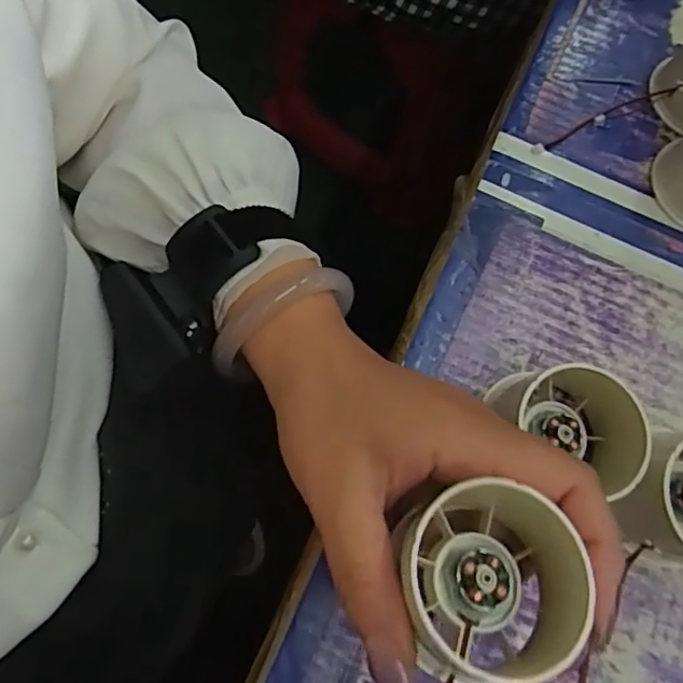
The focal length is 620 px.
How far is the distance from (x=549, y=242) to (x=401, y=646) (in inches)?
7.85

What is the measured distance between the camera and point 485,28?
0.563m

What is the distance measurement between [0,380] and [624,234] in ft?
0.945

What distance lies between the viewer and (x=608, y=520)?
19.5 centimetres

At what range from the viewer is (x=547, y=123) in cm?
32.4

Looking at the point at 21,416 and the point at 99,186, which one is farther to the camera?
the point at 99,186

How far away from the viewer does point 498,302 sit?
0.302 metres

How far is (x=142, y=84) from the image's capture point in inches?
11.03

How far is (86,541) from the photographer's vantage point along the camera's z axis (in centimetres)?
29.9

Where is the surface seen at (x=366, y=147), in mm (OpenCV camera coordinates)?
(37, -281, 855)

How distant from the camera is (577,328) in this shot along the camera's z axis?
0.301 meters

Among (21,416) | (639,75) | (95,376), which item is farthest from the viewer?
(639,75)

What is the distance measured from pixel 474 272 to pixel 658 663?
177mm

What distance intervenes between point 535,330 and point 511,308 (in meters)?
0.015

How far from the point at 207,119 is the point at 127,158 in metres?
0.042

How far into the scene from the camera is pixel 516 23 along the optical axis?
557 millimetres

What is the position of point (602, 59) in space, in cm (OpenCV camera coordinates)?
(14.9, -16.1, 33.3)

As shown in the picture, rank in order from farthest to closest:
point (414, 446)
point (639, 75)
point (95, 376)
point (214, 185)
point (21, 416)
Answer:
point (639, 75), point (95, 376), point (214, 185), point (21, 416), point (414, 446)

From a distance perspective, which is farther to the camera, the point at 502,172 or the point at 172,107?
the point at 502,172

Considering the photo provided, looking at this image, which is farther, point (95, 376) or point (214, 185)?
point (95, 376)

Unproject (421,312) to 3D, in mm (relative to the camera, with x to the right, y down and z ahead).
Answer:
(39, -15, 298)

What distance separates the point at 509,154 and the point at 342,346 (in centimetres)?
15.2

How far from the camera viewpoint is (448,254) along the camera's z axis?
305 mm
